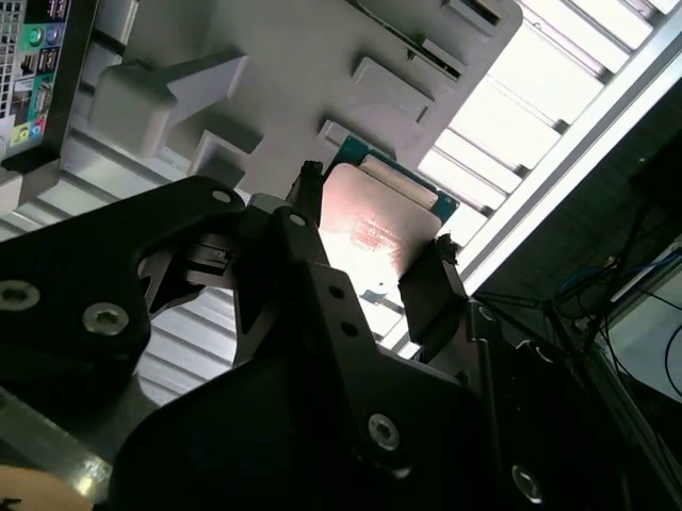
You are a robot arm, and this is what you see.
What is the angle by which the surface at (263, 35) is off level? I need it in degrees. 0
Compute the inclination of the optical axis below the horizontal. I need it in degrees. 59
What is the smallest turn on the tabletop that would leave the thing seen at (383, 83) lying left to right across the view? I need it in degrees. 33
